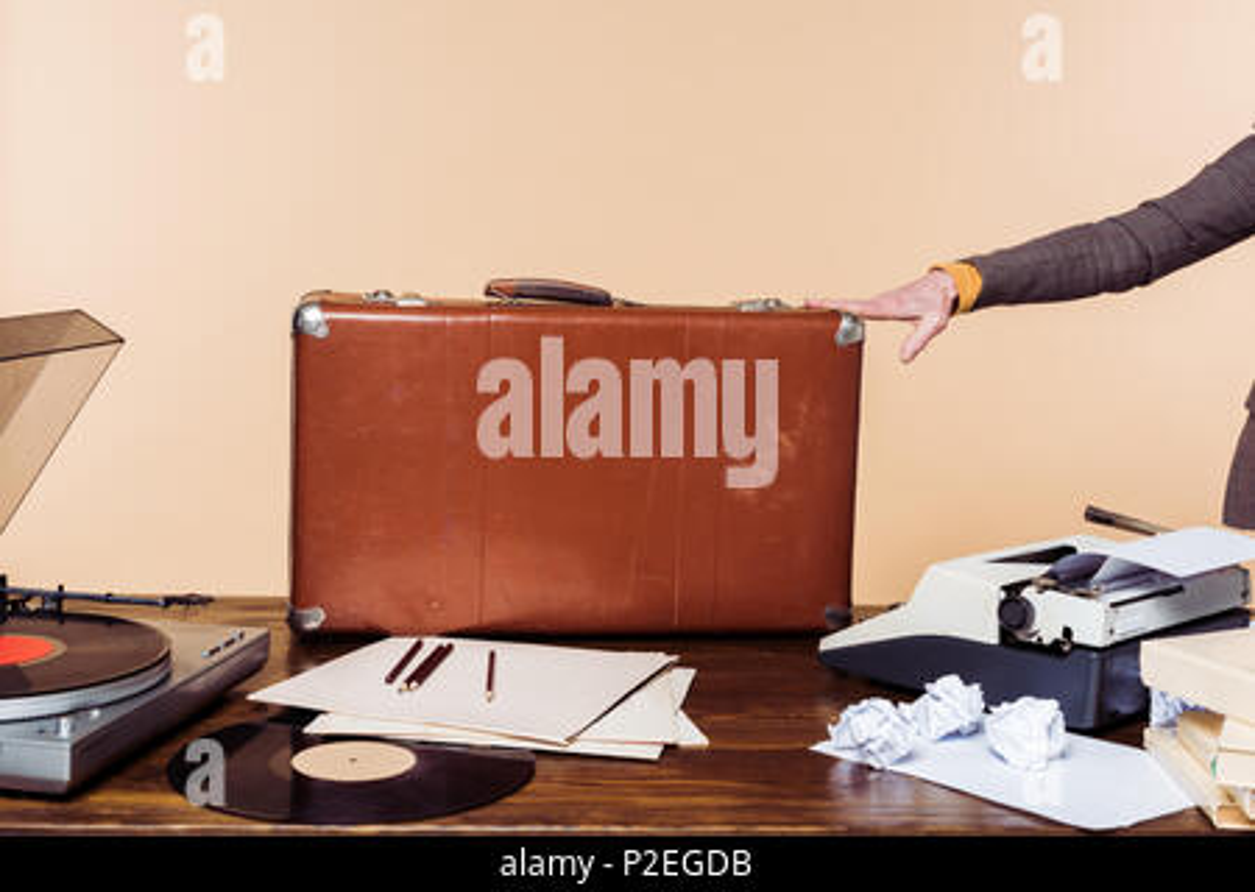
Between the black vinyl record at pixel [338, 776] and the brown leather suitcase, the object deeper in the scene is the brown leather suitcase.
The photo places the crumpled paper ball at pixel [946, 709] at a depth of 5.9ft.
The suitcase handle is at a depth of 7.2ft.
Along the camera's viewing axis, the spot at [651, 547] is 7.1ft out.
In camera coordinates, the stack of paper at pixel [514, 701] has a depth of 6.1ft.
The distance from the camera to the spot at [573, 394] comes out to 7.0ft.
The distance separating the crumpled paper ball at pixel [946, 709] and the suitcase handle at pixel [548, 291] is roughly 2.2ft.
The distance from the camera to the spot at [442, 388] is 7.0ft.
